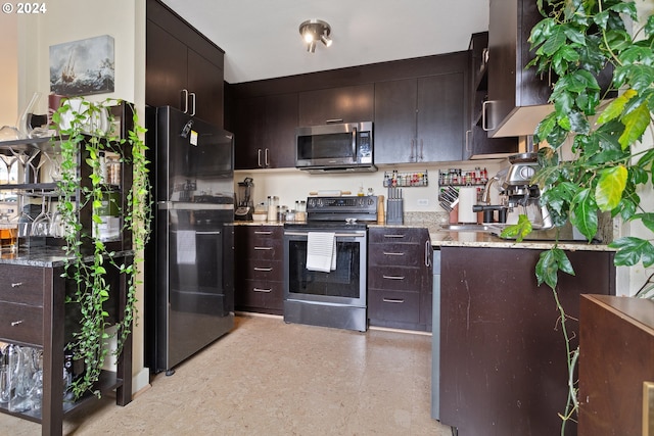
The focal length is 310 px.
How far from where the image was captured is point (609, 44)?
88 centimetres

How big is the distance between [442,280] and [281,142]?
2.31 metres

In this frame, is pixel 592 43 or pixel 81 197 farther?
pixel 81 197

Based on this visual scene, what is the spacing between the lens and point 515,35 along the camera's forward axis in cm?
125

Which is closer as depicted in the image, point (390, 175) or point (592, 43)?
point (592, 43)

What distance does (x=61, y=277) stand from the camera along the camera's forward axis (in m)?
1.29

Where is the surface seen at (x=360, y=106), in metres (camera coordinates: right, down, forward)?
(0.31, -1.05, 2.93)

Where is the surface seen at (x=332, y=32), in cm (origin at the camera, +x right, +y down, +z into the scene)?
(4, -141, 235)

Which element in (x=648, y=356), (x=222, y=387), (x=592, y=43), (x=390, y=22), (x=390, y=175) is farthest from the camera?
(x=390, y=175)

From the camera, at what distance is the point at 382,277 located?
264cm

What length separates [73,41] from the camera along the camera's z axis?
5.87 ft

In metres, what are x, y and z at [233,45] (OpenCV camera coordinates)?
(-0.77, -1.42, 2.54)

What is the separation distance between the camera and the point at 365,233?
262cm

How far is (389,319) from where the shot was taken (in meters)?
2.64

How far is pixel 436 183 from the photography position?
3.05 metres

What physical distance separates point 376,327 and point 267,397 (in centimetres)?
129

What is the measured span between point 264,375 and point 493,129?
1.97m

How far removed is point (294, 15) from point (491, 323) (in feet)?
7.31

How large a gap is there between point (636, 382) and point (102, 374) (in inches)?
84.7

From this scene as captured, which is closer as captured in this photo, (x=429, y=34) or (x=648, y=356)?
(x=648, y=356)

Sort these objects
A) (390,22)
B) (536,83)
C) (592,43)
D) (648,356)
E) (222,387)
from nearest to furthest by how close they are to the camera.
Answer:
(648,356) < (592,43) < (536,83) < (222,387) < (390,22)

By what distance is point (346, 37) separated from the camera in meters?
2.42

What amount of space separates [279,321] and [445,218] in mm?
1860
